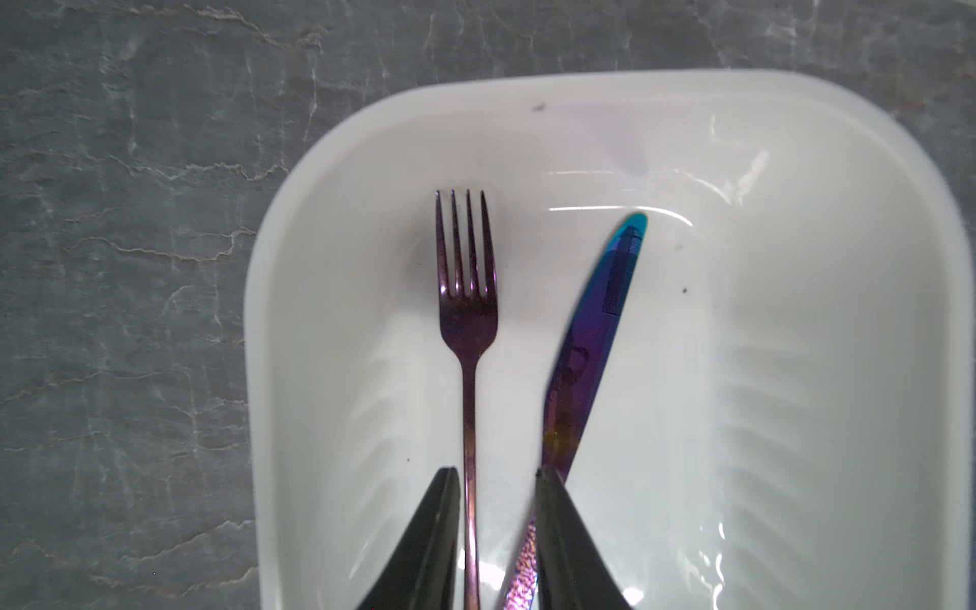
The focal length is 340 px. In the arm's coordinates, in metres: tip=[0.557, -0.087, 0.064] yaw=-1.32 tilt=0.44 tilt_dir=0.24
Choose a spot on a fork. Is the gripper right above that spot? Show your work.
Fork: at (468, 337)
Going straight down, the gripper lands at: (490, 422)
Gap right in the picture ≈ -0.009 m
Gap up in the picture ≈ 0.033 m
Picture right, in the arm's axes = (cos(yaw), sin(yaw)) = (cos(-1.32), sin(-1.32)) = (0.248, -0.969)
Picture up, in the arm's axes = (-sin(yaw), cos(yaw)) = (0.969, 0.248)
Move = gap right * picture right + gap up * picture up = -0.009 * (0.248, -0.969) + 0.033 * (0.969, 0.248) = (0.030, 0.017) m
Goal = tip + move = (0.557, -0.087) + (0.030, 0.017) = (0.587, -0.070) m
Distance to move = sqrt(0.030^2 + 0.017^2) = 0.034 m
Lined up (within 0.02 m)? 0.034 >= 0.02, so no
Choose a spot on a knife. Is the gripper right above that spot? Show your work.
Knife: at (591, 337)
Going straight down, the gripper lands at: (490, 422)
Gap right in the picture ≈ 0.041 m
Gap up in the picture ≈ 0.033 m
Picture right, in the arm's axes = (cos(yaw), sin(yaw)) = (cos(-1.32), sin(-1.32)) = (0.248, -0.969)
Picture up, in the arm's axes = (-sin(yaw), cos(yaw)) = (0.969, 0.248)
Move = gap right * picture right + gap up * picture up = 0.041 * (0.248, -0.969) + 0.033 * (0.969, 0.248) = (0.042, -0.032) m
Goal = tip + move = (0.557, -0.087) + (0.042, -0.032) = (0.599, -0.119) m
Distance to move = sqrt(0.042^2 + (-0.032)^2) = 0.053 m
Lined up (within 0.02 m)? 0.053 >= 0.02, so no
